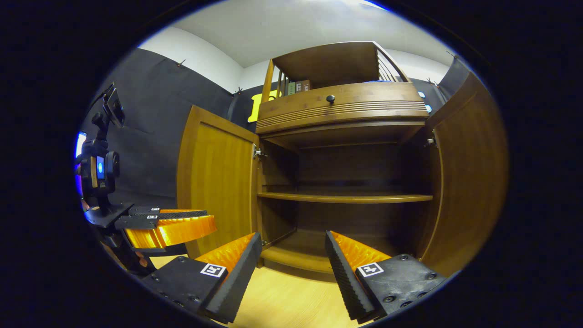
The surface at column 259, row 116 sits 49.7 centimetres from the camera.
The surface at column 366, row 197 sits 33.8 centimetres from the camera.
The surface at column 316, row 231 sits 72.5 centimetres from the camera.
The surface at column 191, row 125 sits 28.5 centimetres from the camera.
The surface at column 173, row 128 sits 65.9 centimetres from the camera.
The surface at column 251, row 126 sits 105.6 centimetres from the camera.
